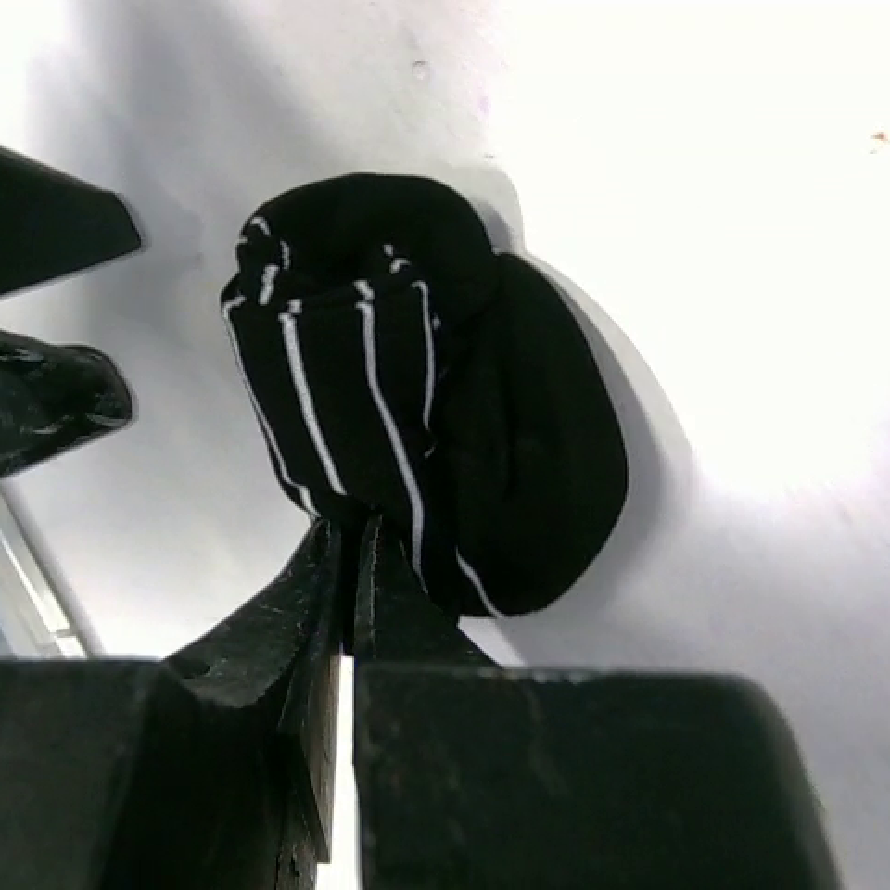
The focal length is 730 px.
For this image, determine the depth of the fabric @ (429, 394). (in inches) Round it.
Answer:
5 in.
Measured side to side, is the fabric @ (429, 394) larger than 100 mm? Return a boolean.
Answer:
False
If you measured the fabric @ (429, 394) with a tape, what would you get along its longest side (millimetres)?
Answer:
83 mm.
